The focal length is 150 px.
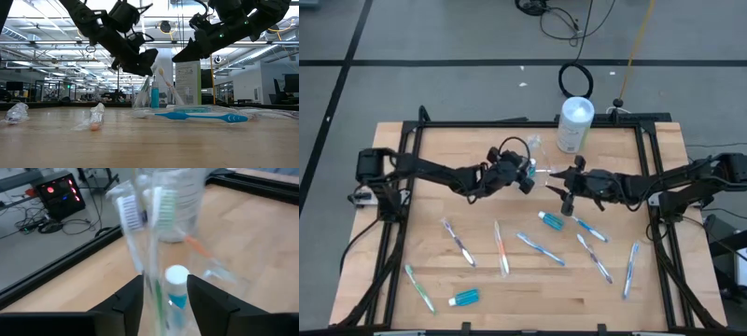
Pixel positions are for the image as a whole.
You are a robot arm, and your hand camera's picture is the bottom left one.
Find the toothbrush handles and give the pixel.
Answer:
(152, 261)

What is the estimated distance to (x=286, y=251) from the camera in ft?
0.87

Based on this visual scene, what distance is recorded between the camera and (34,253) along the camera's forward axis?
1632 millimetres

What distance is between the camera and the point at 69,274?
273 millimetres

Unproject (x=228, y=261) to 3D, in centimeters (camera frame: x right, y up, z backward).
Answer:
(13.6, -1.3, -26.3)

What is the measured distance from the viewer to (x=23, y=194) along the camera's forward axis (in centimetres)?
209.5

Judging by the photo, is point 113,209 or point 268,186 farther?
point 113,209

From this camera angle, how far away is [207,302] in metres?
0.07

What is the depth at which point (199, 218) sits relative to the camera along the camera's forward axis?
0.36 metres

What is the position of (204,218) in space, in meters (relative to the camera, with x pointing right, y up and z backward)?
(0.126, 0.082, -0.354)

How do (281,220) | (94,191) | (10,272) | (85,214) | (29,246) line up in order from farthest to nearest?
1. (94,191)
2. (85,214)
3. (29,246)
4. (10,272)
5. (281,220)

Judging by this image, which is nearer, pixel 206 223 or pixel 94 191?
pixel 206 223

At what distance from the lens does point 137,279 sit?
0.10 meters

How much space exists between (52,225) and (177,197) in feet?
7.12

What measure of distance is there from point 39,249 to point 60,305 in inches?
71.33

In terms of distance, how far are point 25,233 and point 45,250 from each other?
0.58 m

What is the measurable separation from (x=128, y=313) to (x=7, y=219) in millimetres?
3043

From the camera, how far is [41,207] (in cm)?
214.4
